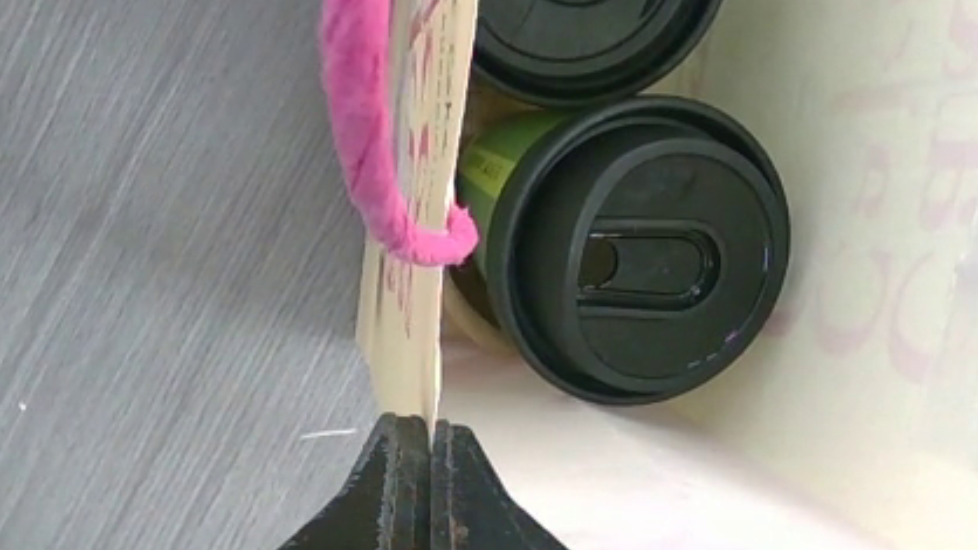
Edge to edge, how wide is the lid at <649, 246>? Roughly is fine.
7 cm
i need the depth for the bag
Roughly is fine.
23 cm
